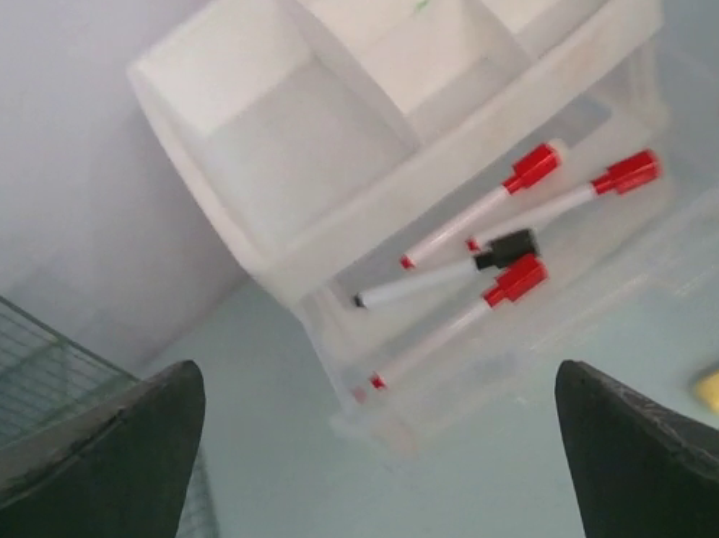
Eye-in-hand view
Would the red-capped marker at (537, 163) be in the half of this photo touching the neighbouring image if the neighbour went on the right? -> yes
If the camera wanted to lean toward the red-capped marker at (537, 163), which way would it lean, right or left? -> right
